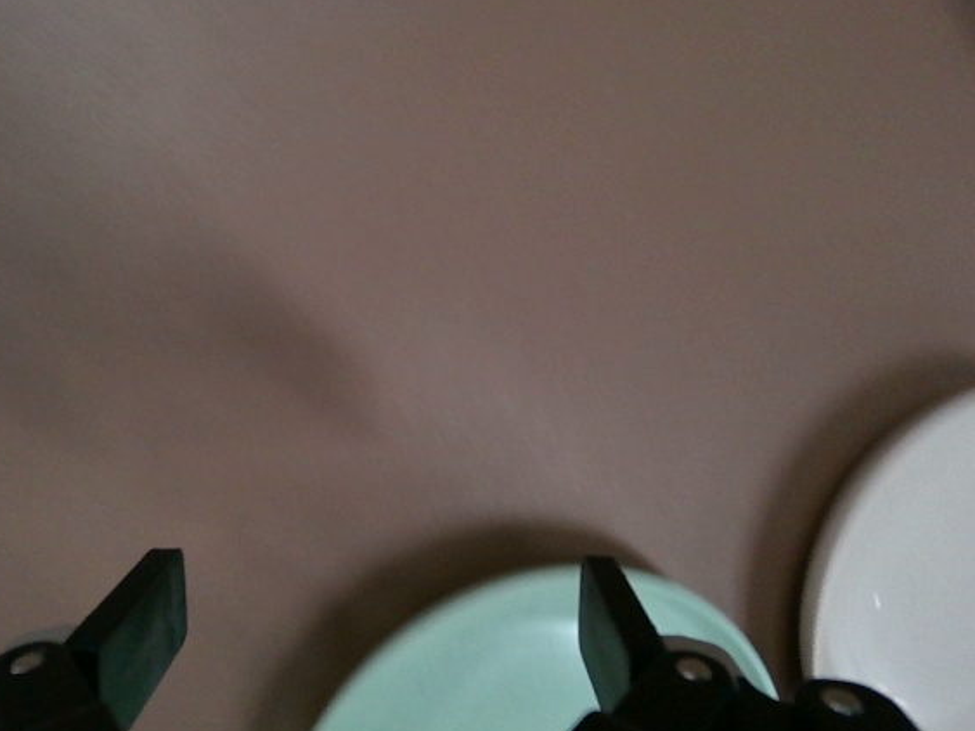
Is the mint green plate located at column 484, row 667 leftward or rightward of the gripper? It's right for the mint green plate located at column 484, row 667.
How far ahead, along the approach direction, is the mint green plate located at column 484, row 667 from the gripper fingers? Roughly 74 mm.
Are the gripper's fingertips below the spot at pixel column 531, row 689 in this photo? No.
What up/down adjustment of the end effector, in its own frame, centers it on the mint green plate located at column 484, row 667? For the arm to point straight at the mint green plate located at column 484, row 667, its up/down shift in the gripper frame is 67 mm down.
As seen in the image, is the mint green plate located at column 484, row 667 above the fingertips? No.
